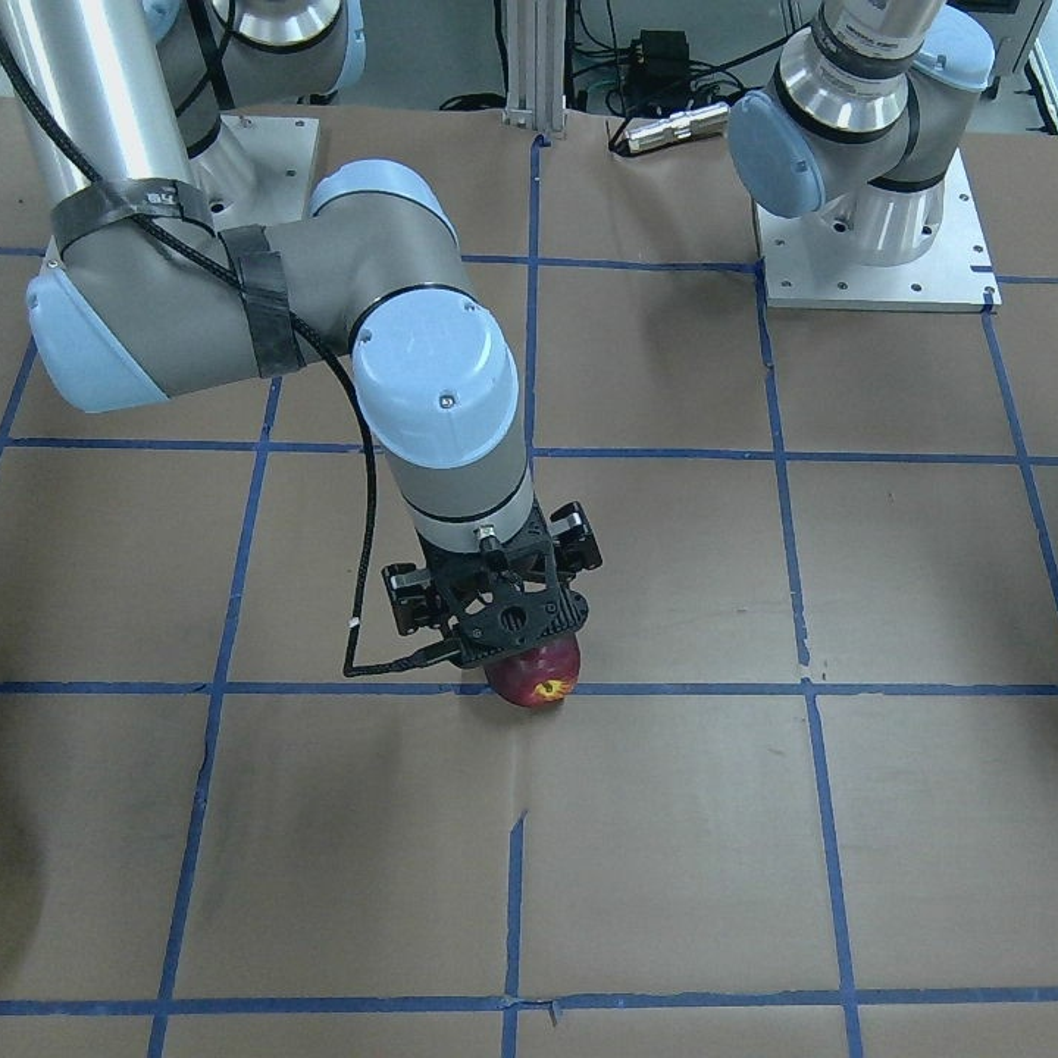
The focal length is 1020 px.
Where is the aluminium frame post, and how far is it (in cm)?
(535, 28), 108.6 cm
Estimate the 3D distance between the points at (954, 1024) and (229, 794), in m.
0.57
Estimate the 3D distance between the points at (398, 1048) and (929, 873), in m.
0.42
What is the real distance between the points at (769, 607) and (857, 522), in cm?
12.5
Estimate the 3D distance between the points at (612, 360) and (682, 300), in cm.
11.3
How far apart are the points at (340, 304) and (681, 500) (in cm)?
47.1
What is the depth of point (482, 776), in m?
0.81
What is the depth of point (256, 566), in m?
0.90
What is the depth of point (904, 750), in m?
0.84
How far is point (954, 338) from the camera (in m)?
1.07
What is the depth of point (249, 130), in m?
1.15
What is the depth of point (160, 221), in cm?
52.0
